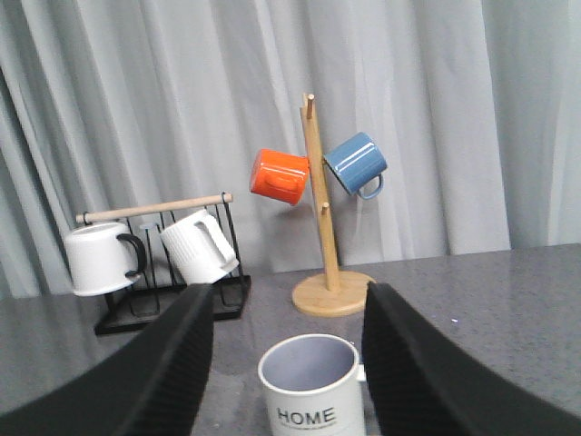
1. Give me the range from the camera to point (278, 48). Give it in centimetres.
It's roughly 72.3 centimetres from the lens.
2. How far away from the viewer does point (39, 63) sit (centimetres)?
Point (39, 63) sits about 79.8 centimetres away.
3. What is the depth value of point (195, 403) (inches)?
The camera is 3.6 inches from point (195, 403).
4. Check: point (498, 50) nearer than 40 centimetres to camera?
No
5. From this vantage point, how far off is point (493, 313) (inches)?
Approximately 22.7 inches.
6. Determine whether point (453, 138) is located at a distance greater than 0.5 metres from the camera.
Yes
